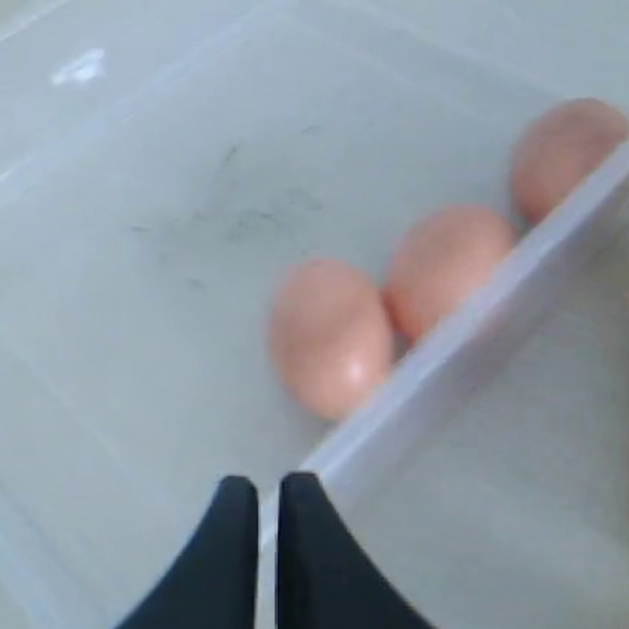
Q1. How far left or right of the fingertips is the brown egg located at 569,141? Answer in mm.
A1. Right 109 mm.

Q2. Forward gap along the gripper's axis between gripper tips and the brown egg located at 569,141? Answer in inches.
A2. 6.7 in.

